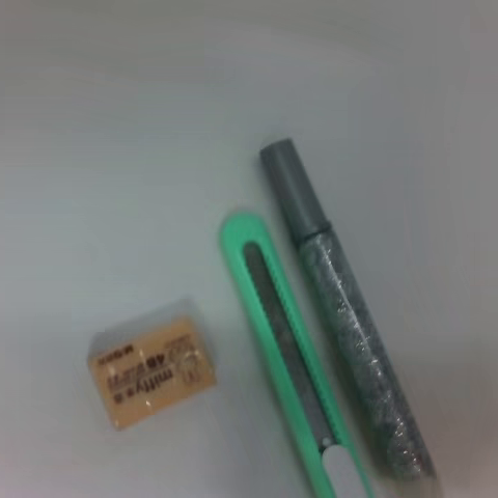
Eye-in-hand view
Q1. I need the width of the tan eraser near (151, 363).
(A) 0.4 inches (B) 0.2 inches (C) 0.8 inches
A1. C

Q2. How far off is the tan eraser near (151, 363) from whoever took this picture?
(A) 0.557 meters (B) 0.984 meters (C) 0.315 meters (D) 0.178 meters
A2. D

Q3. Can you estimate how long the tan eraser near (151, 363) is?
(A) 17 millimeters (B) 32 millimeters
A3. B

